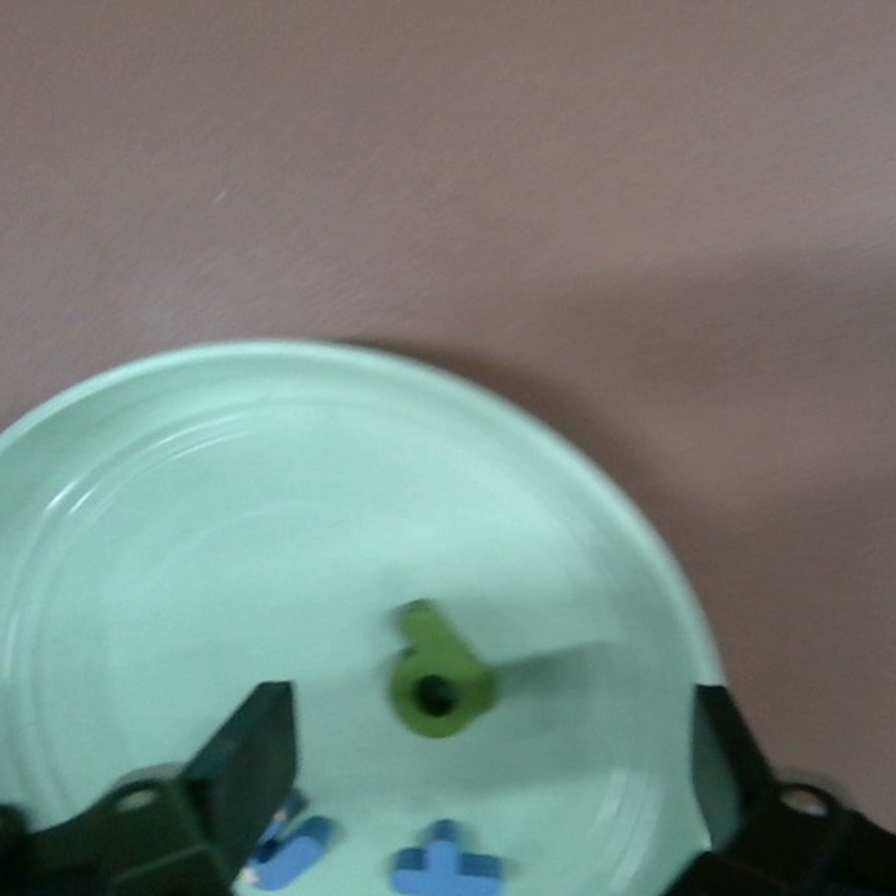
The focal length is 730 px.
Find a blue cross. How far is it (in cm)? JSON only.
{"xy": [439, 868], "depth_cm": 19.0}
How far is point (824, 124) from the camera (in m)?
0.163
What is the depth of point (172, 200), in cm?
17.2
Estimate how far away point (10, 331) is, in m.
0.179
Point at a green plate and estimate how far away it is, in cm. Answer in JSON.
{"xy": [215, 521], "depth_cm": 18.0}
